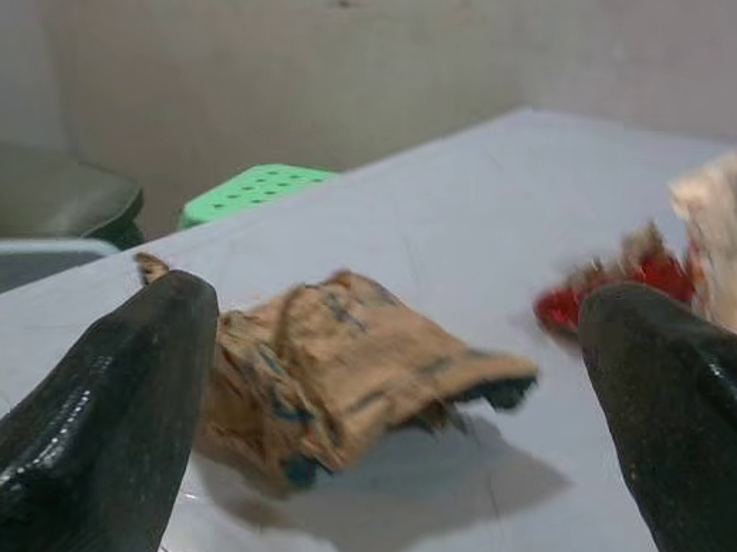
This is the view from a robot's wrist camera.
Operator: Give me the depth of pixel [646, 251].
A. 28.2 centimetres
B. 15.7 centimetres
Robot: A
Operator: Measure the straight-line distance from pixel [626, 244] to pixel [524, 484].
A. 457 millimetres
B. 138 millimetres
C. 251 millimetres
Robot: B
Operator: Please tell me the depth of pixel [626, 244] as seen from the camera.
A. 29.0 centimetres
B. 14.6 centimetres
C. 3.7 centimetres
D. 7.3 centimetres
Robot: A
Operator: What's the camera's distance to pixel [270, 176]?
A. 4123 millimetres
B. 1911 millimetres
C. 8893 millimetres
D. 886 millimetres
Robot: D
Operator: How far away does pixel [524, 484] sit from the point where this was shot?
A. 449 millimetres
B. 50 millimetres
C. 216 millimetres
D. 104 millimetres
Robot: C
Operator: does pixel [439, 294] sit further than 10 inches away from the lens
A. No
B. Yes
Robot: B
